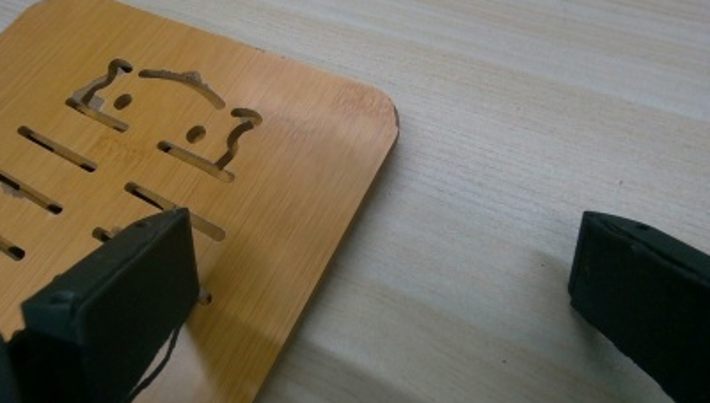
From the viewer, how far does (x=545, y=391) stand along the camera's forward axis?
90 millimetres

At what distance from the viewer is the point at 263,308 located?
8.7cm

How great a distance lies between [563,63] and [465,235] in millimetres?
69

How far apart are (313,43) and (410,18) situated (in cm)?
3.7

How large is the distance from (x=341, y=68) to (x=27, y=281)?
0.355ft

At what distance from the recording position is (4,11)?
0.161m

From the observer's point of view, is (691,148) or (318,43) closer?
(691,148)

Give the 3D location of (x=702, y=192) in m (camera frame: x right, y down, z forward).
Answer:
(0.093, -0.002, 0.105)

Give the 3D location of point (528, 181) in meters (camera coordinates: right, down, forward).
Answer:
(0.049, -0.006, 0.110)

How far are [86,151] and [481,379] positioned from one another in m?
0.121

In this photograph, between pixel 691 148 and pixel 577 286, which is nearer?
pixel 577 286

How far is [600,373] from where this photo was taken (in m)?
0.090

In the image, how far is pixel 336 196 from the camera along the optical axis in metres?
0.097

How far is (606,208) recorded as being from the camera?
0.346 ft

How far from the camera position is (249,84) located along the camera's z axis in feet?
0.362

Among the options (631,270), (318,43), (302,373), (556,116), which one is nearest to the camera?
(631,270)

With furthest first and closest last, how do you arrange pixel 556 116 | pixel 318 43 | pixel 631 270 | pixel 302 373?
pixel 318 43 → pixel 556 116 → pixel 302 373 → pixel 631 270

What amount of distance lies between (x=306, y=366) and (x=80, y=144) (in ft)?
0.291

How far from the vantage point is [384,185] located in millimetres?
114

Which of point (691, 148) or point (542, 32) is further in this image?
point (542, 32)

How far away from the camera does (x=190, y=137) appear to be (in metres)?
0.106

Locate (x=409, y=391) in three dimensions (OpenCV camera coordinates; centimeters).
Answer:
(1.3, 4.5, 9.2)

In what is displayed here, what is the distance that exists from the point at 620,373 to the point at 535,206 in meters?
0.044
